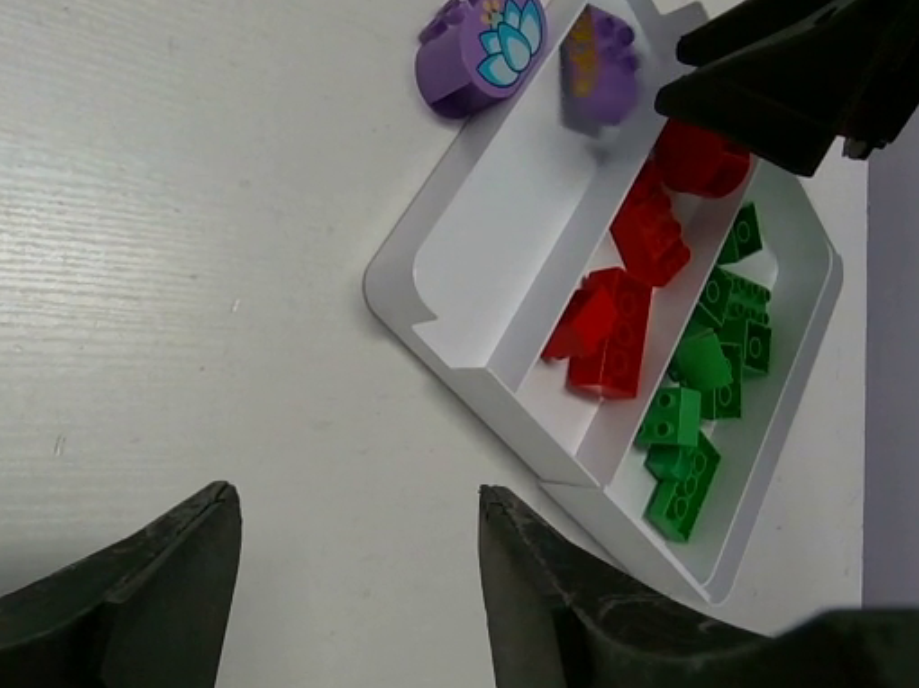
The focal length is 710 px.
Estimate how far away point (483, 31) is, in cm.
30.6
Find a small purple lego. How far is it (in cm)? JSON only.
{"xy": [599, 58], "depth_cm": 36.2}
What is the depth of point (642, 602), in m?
0.084
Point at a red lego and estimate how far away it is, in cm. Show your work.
Position in the image: (646, 229)
Edges: (630, 190), (666, 283)
Apparent size = √((666 - 630)² + (283 - 190)²) = 100 px
True size ≈ 5.5 cm
Depth = focal length · true size / apparent size = 710 · 5.5 / 100 = 39.0 cm
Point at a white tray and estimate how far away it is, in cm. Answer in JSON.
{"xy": [474, 278], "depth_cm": 34.4}
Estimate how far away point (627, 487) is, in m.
0.413
